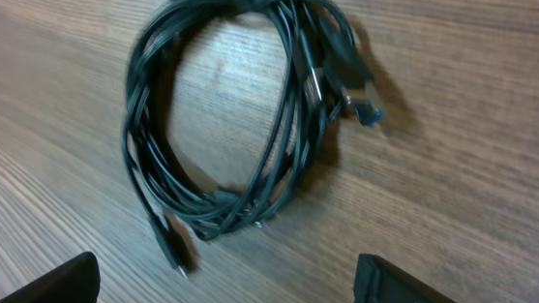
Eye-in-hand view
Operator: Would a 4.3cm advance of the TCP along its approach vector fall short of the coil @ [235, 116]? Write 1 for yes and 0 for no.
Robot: 1
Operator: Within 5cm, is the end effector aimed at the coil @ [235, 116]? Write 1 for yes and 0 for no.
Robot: 1
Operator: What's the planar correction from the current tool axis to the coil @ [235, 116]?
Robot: right 0.1cm, up 2.0cm
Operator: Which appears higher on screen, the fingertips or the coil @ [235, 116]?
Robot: the coil @ [235, 116]
